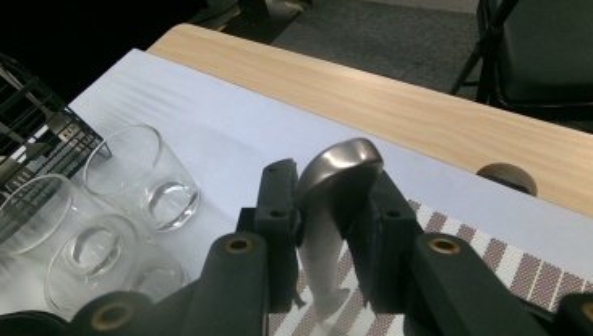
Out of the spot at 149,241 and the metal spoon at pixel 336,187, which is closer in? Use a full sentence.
Looking at the spot at 149,241 and the metal spoon at pixel 336,187, the camera sits closer to the metal spoon at pixel 336,187.

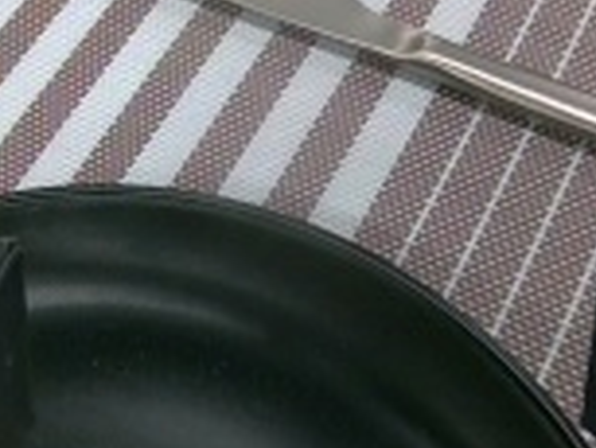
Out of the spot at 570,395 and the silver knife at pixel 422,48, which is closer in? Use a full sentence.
Looking at the spot at 570,395 and the silver knife at pixel 422,48, the camera sits closer to the spot at 570,395.

